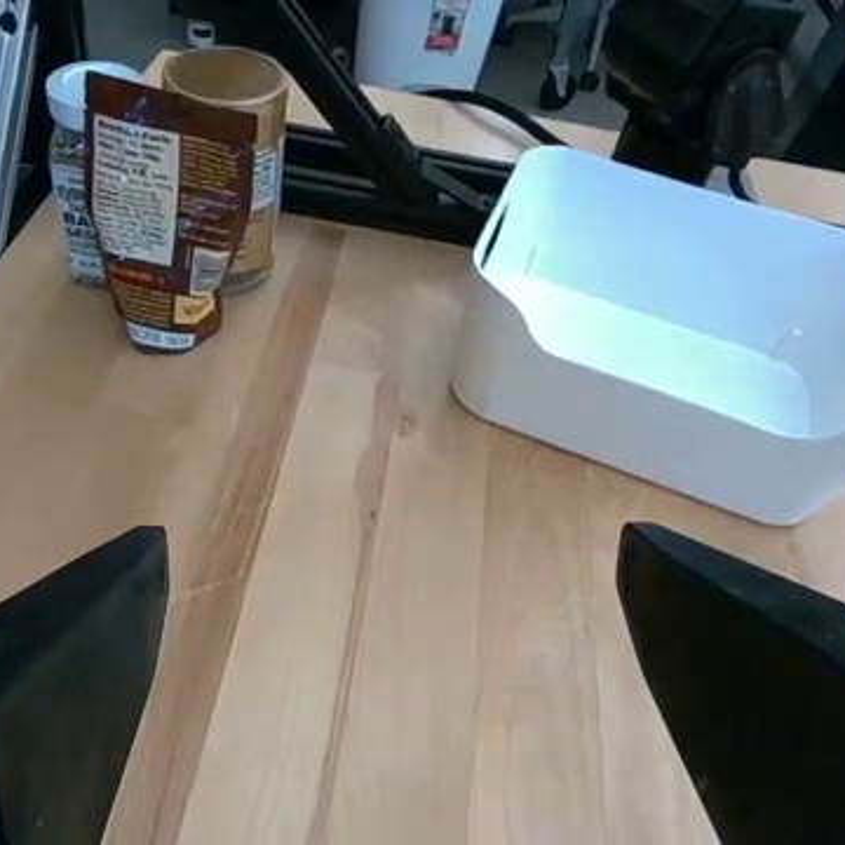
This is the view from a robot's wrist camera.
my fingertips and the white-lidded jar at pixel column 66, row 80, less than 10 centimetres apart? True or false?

false

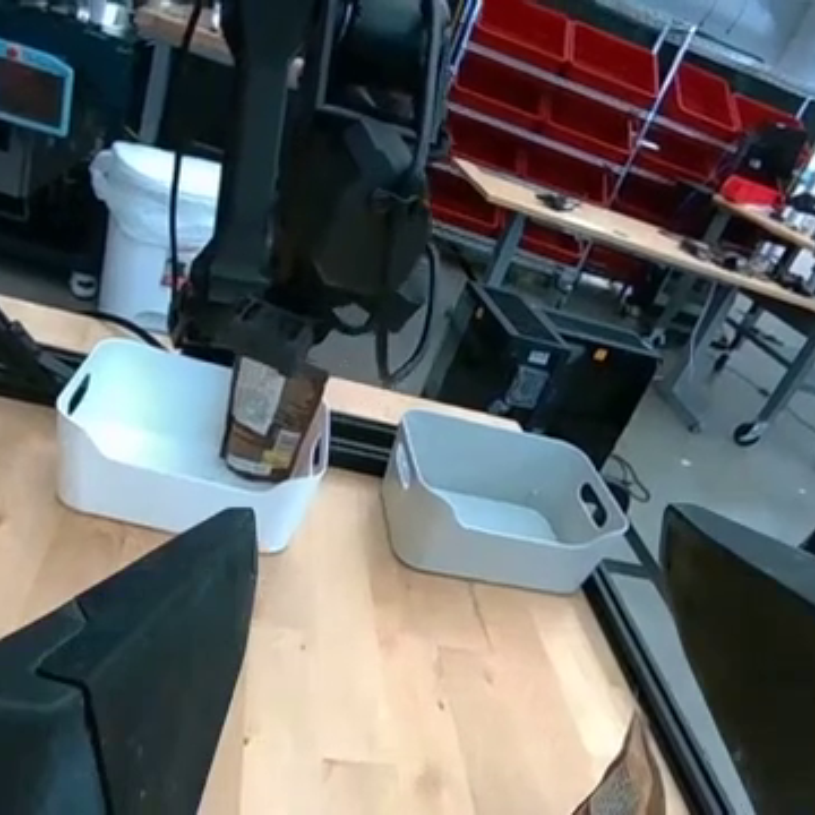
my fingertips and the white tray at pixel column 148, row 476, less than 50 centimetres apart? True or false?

true

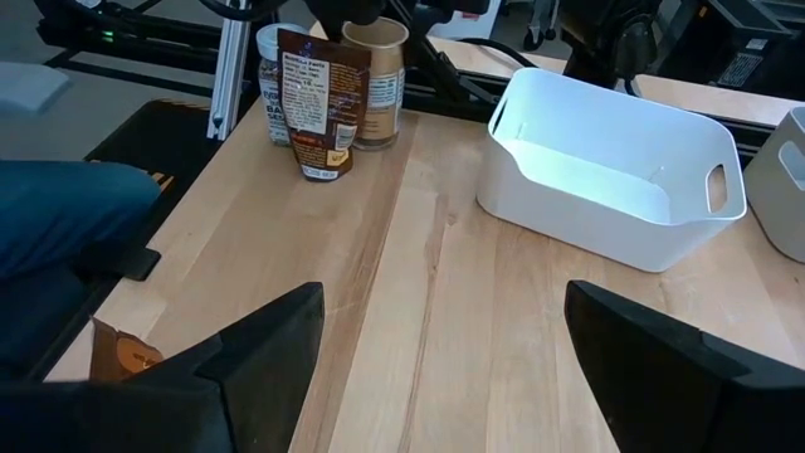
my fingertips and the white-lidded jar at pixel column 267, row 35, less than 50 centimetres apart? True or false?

true

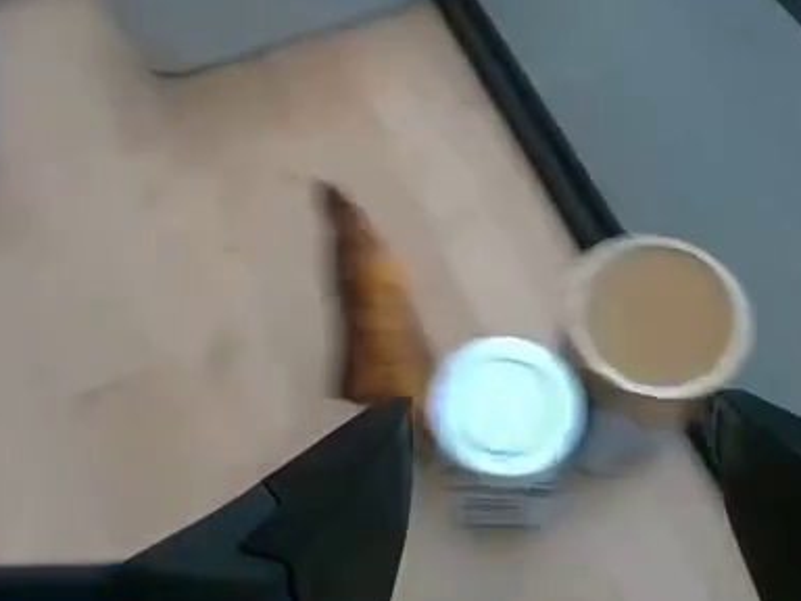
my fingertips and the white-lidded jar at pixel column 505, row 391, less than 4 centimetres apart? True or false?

false

